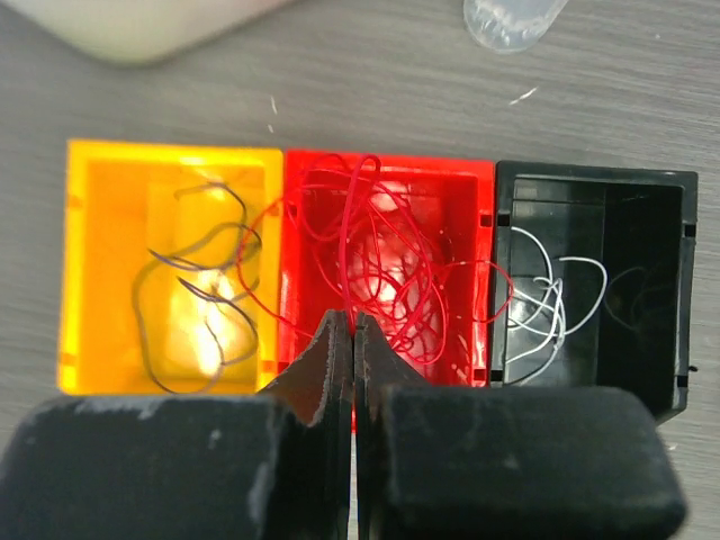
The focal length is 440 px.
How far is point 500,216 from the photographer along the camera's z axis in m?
0.249

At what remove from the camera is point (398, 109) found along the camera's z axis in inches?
12.80

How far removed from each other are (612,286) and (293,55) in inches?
11.27

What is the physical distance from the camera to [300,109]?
0.323m

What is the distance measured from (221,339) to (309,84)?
197 mm

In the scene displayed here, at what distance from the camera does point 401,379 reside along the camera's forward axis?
0.090 metres

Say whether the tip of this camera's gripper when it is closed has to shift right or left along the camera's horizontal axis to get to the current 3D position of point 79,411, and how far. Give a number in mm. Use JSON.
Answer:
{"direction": "left", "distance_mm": 18}

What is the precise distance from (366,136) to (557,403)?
0.311 meters

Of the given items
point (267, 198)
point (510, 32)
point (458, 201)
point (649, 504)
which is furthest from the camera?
point (510, 32)

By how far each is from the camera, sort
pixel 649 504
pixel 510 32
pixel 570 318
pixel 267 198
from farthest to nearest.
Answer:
pixel 570 318 > pixel 510 32 > pixel 267 198 > pixel 649 504

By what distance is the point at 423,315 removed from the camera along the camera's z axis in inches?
12.33

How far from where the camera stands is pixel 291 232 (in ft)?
0.814

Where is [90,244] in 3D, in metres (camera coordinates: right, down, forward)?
(-0.155, -0.016, 0.251)

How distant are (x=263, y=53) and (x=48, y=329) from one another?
0.838ft

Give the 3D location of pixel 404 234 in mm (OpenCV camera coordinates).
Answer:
(31, -27, 320)

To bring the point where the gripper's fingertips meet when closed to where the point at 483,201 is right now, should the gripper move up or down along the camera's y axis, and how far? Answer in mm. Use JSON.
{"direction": "up", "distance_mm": 58}

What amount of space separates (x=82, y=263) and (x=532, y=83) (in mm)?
326

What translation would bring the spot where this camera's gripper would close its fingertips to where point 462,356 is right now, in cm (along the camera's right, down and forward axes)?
(6.4, 3.1, 11.3)

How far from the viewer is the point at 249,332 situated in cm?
32.1

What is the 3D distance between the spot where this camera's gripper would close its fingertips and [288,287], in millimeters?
108

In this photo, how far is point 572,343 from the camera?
0.326m

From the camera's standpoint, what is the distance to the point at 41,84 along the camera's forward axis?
317 mm

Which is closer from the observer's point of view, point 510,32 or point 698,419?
point 510,32

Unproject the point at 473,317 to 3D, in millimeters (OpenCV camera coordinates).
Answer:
(64, 26, 252)

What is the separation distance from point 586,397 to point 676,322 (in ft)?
0.915

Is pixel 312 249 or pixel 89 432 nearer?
pixel 89 432

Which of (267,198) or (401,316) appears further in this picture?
(401,316)
